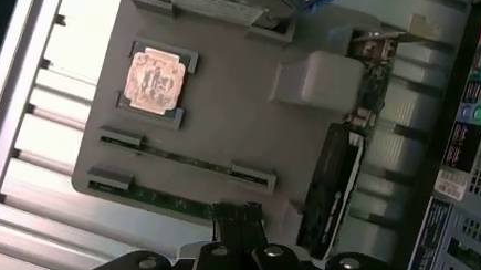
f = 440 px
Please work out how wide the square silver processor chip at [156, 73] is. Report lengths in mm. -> about 43 millimeters
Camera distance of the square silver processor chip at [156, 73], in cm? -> about 34.8 centimeters
